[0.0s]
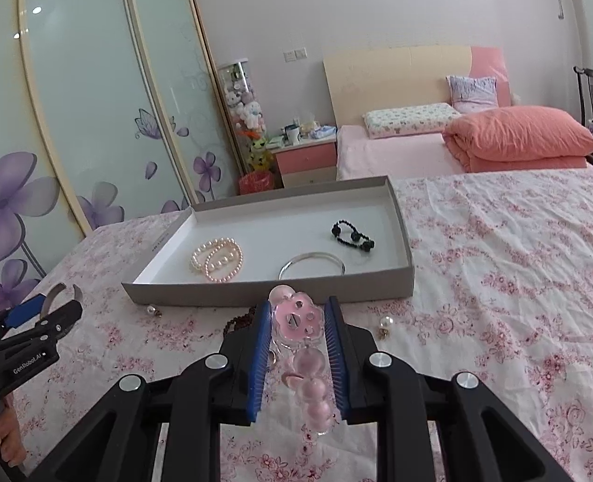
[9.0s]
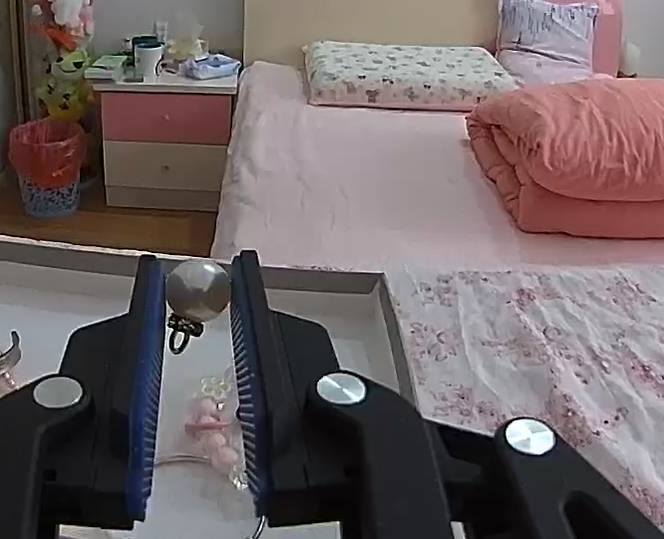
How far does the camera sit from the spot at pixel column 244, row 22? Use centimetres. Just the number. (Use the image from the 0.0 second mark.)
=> 177.4
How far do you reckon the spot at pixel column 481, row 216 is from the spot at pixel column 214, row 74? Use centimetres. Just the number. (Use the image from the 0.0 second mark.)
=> 234.6
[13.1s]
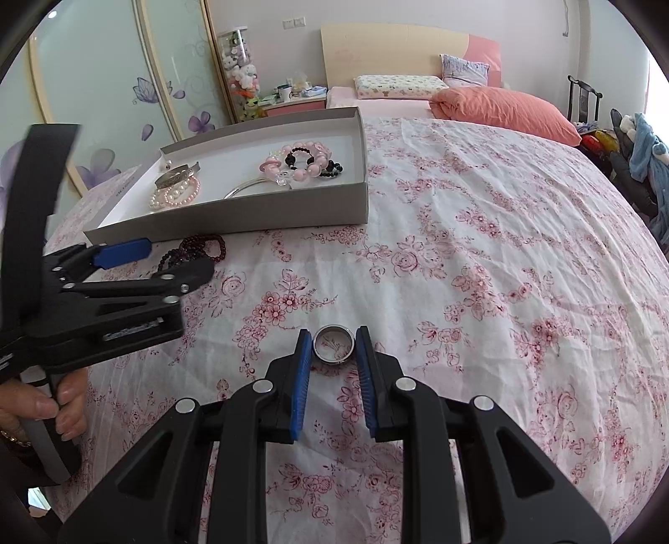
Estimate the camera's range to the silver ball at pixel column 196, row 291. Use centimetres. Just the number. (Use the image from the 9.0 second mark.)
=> 12.5
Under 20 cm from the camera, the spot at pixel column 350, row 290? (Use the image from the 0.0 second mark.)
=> No.
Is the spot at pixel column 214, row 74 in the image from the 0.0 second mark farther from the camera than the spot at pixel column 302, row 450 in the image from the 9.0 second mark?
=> Yes.
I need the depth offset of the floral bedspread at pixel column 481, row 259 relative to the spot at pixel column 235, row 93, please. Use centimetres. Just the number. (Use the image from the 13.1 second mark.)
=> -146.7
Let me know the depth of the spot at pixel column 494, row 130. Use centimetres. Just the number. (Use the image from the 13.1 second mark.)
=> 30.6
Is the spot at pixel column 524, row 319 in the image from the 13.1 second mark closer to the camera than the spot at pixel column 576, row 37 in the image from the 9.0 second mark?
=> Yes.
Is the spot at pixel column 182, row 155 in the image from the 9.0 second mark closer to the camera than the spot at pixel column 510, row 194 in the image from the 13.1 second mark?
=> No.
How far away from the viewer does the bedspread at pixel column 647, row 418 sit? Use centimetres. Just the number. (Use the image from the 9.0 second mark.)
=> 32.5
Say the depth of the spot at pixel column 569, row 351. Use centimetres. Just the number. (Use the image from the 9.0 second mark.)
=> 38.2
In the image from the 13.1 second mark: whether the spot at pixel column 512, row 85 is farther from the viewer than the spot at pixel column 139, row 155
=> Yes.
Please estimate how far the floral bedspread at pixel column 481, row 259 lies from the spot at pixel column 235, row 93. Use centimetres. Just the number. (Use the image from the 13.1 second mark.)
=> 224.9
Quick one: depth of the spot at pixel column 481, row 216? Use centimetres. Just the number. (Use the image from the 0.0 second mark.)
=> 30.4
